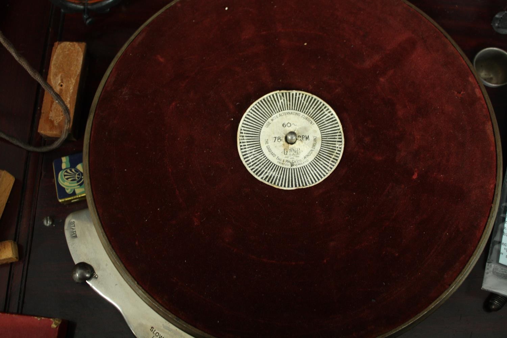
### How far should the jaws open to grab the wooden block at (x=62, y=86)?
about 0.023 m

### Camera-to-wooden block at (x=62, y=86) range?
about 0.502 m

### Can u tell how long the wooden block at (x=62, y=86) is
about 0.071 m

